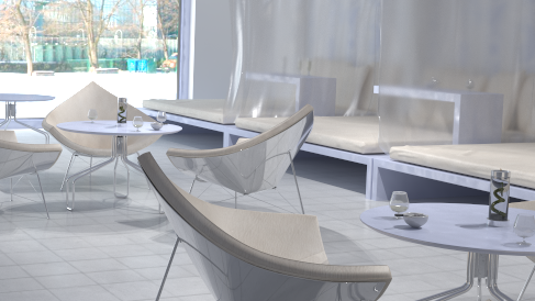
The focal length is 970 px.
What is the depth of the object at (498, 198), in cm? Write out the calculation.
Endpoints: (500, 169), (497, 221)
Real size ≈ 17.6 cm
Size in pixels = √((500 − 497)² + (221 − 169)²) = 52 px
Distance = focal length × real size / size in pixels = 970 × 17.6 / 52 = 328.3 cm
